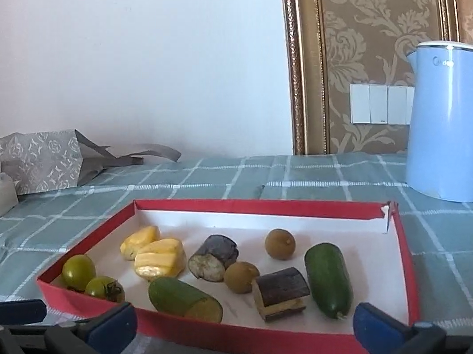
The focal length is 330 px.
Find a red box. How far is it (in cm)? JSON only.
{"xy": [367, 231], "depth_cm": 34.0}
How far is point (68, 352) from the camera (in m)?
0.069
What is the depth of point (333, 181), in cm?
50.3
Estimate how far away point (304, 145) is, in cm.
71.7
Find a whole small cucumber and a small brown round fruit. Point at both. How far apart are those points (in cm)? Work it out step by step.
Whole small cucumber: pixel (328, 277), depth: about 24.1 cm
Small brown round fruit: pixel (239, 275), depth: about 27.0 cm
Offset across the image: about 6.7 cm
Depth offset = 27.0 - 24.1 = 2.9 cm
Total distance = sqrt(offset across the image^2 + depth offset^2) = sqrt(6.7^2 + 2.9^2) = 7.3 cm
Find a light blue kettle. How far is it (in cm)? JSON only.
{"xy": [454, 161], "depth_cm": 39.6}
